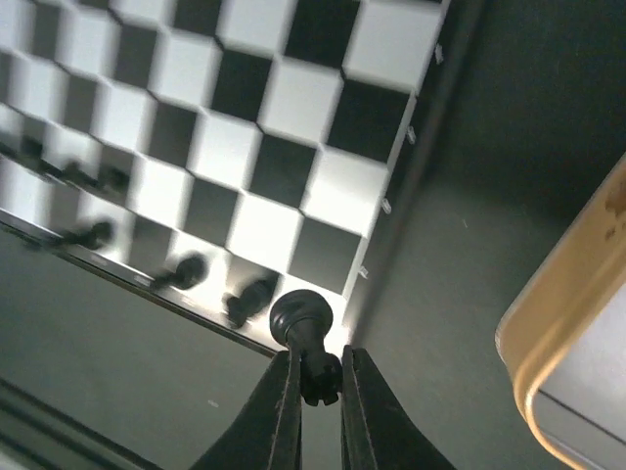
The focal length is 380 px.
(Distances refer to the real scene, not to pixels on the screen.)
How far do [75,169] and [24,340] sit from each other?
0.487 feet

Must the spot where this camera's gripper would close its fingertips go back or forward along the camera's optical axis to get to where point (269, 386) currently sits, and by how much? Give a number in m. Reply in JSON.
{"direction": "back", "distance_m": 0.025}

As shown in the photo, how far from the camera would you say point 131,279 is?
0.217 m

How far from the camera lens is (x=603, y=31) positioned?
148mm

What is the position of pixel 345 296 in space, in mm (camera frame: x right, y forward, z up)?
(17, 180, -28)

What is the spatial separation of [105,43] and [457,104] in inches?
7.09

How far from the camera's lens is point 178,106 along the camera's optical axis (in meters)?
0.191

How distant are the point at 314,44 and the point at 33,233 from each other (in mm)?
203

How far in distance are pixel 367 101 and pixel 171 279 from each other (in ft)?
0.402

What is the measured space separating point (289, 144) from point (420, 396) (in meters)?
0.140

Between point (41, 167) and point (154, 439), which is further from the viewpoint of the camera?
point (154, 439)

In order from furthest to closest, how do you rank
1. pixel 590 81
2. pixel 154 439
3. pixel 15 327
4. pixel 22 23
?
pixel 15 327 > pixel 154 439 > pixel 22 23 > pixel 590 81

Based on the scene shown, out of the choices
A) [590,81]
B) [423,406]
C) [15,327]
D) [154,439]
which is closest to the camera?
[590,81]

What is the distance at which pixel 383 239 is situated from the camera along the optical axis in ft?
0.560

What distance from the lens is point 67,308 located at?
10.13 inches

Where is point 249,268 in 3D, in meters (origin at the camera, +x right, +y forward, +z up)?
(-0.030, 0.192, -0.016)

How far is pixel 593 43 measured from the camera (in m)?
0.149

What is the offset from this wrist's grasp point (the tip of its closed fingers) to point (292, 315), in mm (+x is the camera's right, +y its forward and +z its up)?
(-7, 7, 12)

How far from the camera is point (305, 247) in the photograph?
0.182m

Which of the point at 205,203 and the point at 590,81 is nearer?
the point at 590,81

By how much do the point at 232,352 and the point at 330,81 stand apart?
155mm

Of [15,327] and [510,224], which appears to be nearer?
[510,224]

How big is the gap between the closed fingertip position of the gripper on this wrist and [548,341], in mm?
80

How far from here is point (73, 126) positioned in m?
0.213

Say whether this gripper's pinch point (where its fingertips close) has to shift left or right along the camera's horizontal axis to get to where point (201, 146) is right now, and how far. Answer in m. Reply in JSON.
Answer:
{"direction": "left", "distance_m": 0.056}

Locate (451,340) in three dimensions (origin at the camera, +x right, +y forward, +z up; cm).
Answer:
(6.8, 18.3, -5.0)

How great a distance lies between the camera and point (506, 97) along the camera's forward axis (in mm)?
161
